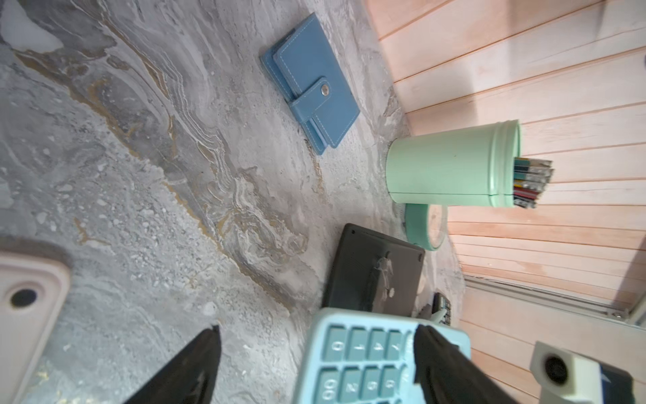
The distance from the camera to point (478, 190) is 27.9 centimeters.
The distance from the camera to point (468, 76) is 34.8 centimeters.
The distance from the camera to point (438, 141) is 31.4 centimeters.
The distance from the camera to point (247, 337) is 20.0 centimeters.
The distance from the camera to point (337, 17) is 26.5 centimeters.
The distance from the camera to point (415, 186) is 33.4 centimeters.
